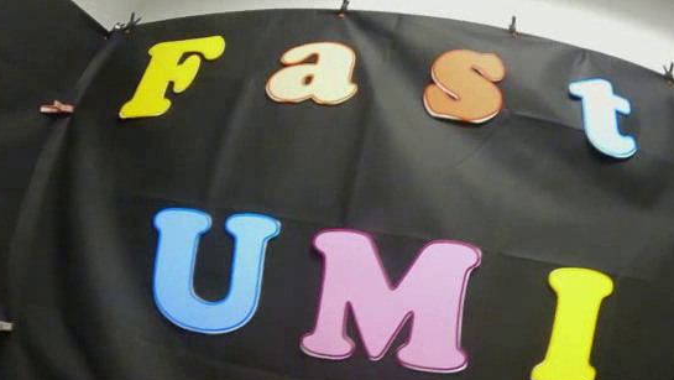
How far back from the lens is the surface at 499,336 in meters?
0.746 metres

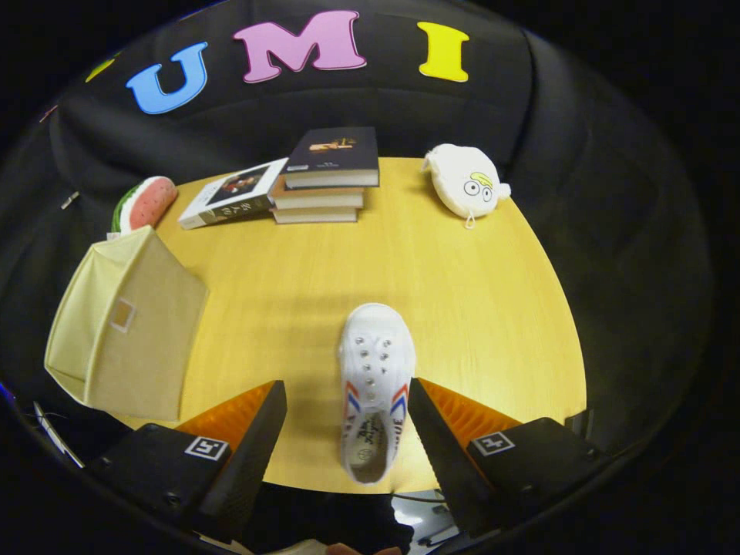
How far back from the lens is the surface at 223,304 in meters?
0.360 metres

